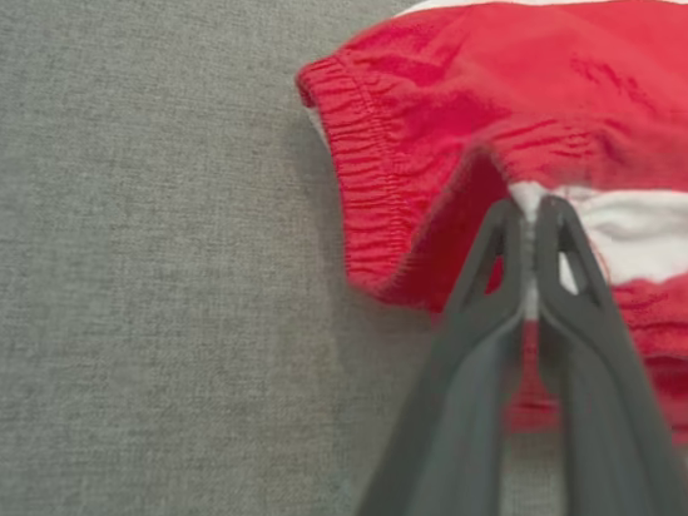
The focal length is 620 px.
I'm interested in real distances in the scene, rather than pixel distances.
Pixel [129, 165] is how far from pixel [24, 338]? Roughly is fine.

Straight line: 2 inches.

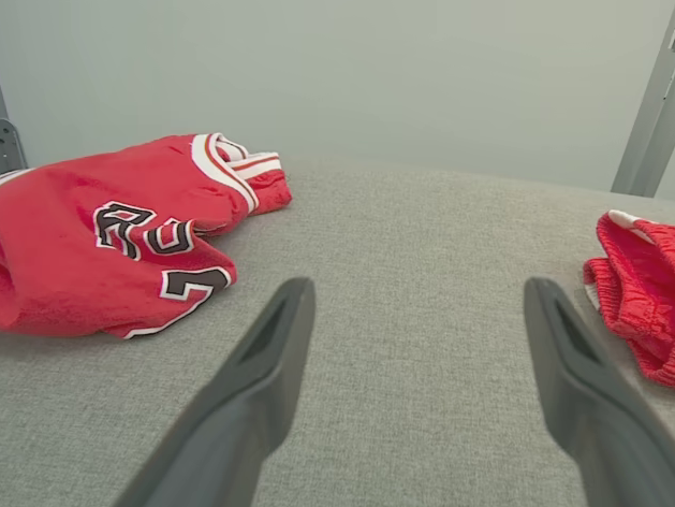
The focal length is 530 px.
Pixel [532, 9] is how far from pixel [45, 435]? Roughly is fine.

Straight line: 28 inches.

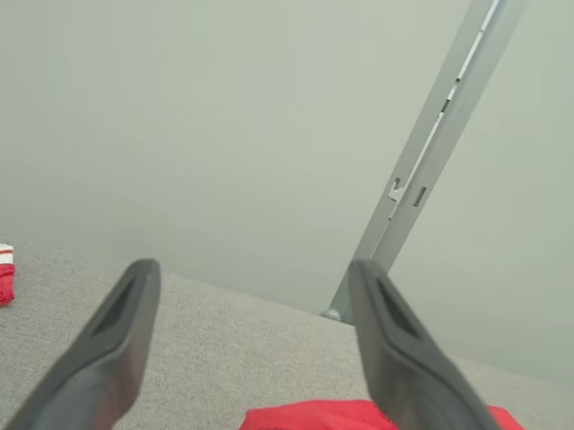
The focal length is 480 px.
Pixel [362, 218] is how far from pixel [491, 223]? Roughly is fine.

Straight line: 9 inches.

